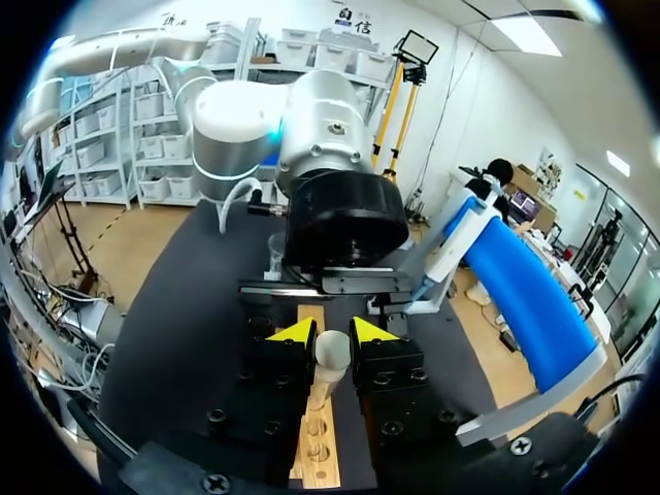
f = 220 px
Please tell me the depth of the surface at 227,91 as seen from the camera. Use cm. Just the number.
16.9

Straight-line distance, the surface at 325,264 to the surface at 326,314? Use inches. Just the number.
10.5

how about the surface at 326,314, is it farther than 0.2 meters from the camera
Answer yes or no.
Yes

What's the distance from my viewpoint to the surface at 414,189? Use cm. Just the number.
252.7

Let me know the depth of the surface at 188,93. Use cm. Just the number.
24.4

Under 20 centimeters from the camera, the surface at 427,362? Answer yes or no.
No

